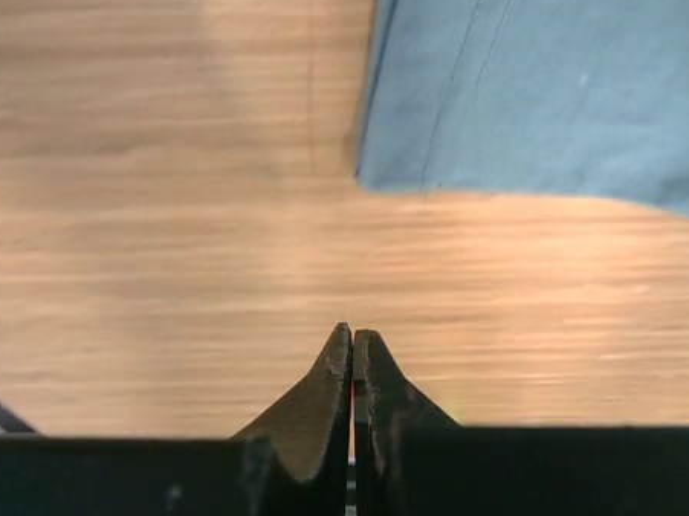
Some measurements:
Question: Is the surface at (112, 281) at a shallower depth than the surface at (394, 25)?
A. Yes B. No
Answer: B. No

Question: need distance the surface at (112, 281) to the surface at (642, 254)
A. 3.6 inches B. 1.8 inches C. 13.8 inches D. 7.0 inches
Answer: D. 7.0 inches

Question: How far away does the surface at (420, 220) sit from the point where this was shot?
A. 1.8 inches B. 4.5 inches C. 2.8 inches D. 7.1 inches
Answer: D. 7.1 inches

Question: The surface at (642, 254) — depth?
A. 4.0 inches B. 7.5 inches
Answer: B. 7.5 inches

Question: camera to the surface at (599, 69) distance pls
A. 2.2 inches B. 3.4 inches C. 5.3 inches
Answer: C. 5.3 inches

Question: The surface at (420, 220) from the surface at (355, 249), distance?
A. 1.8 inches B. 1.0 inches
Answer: B. 1.0 inches

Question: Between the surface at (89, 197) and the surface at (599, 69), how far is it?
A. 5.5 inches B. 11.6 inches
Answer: A. 5.5 inches

